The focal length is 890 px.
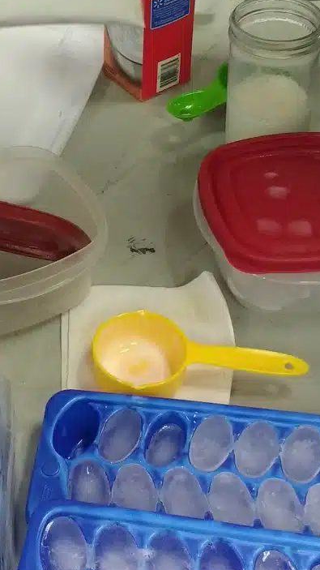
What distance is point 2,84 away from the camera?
2.63 feet

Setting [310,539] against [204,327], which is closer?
[310,539]

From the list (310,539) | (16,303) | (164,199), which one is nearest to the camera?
(310,539)

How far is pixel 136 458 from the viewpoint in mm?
532

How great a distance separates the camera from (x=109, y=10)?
2.31 feet

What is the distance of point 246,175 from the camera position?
0.68 m

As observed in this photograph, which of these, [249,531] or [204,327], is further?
[204,327]

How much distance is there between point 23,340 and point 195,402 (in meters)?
0.14

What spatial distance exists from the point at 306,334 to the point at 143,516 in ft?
0.71

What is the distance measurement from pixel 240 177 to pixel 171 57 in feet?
0.58

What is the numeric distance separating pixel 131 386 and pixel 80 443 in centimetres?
5

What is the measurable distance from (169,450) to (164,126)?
34cm

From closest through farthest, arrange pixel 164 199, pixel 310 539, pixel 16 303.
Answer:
pixel 310 539, pixel 16 303, pixel 164 199

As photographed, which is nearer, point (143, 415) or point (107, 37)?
point (143, 415)

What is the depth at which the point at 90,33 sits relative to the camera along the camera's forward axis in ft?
2.80

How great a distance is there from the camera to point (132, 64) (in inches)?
31.5

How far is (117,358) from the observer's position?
0.61 metres

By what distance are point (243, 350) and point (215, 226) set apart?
0.10 metres

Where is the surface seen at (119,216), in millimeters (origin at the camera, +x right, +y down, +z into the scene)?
(-32, -54, 709)

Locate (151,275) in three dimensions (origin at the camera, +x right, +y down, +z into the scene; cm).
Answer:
(-1, -1, 67)

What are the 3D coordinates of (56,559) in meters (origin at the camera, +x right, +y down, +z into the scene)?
(-0.05, 0.14, 0.47)

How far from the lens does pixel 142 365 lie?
601mm

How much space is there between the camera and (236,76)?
2.45ft
